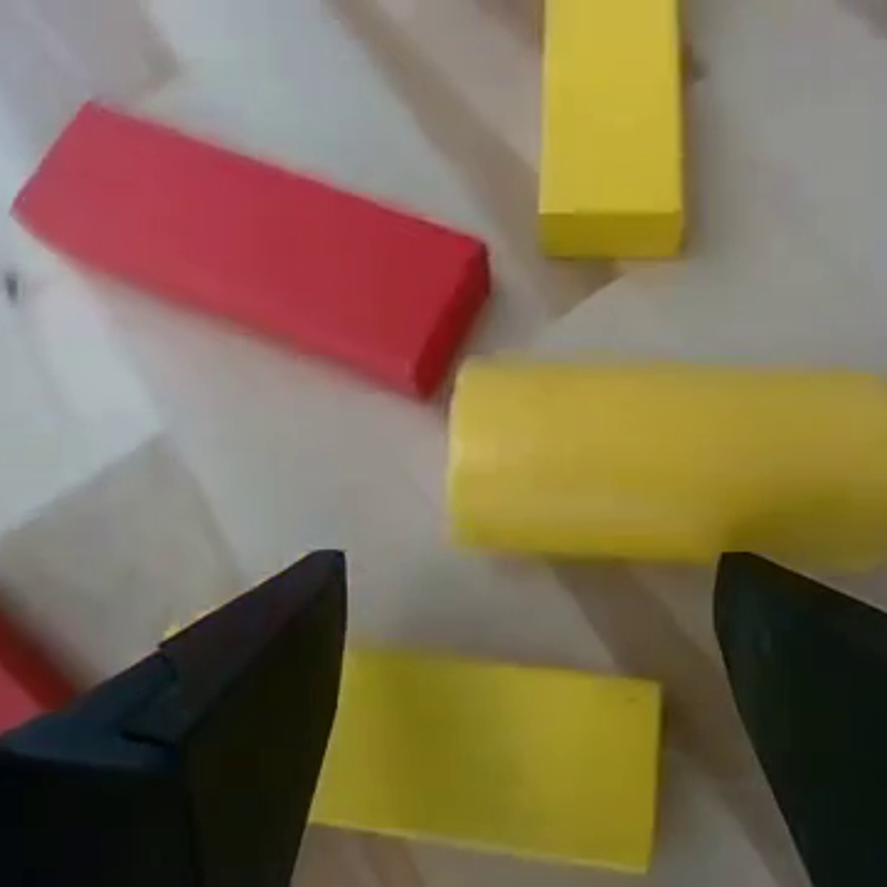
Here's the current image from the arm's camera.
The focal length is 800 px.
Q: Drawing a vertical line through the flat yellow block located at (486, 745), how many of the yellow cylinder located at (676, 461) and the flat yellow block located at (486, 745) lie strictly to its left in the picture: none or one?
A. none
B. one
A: A. none
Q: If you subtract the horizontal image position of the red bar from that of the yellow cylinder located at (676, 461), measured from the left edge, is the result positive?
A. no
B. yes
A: B. yes
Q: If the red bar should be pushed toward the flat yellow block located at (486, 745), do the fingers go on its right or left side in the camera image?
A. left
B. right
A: A. left
